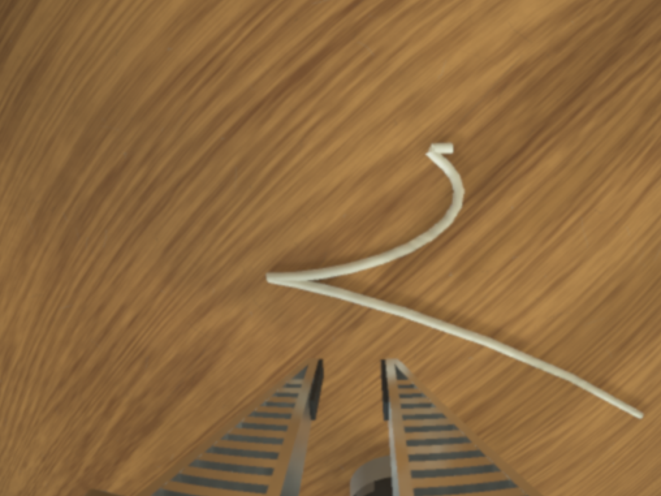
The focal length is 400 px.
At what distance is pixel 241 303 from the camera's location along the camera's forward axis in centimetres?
16.2

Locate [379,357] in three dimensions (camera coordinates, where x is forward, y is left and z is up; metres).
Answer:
(0.165, -0.020, -0.046)

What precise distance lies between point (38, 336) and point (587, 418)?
0.296 meters

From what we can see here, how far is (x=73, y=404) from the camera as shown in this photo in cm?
18.5

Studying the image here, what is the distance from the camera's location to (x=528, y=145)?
0.139 m

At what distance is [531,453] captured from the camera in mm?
178

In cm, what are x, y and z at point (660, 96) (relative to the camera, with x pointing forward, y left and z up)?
(12.7, -14.4, 6.8)

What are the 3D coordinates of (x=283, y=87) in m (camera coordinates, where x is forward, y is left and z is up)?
(0.139, 0.018, 0.058)

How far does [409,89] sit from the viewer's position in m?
0.136

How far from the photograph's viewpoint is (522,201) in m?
0.144

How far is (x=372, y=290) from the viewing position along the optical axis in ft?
0.516

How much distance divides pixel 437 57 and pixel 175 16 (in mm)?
102

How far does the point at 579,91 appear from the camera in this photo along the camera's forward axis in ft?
0.430

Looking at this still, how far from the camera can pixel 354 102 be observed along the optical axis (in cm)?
13.9
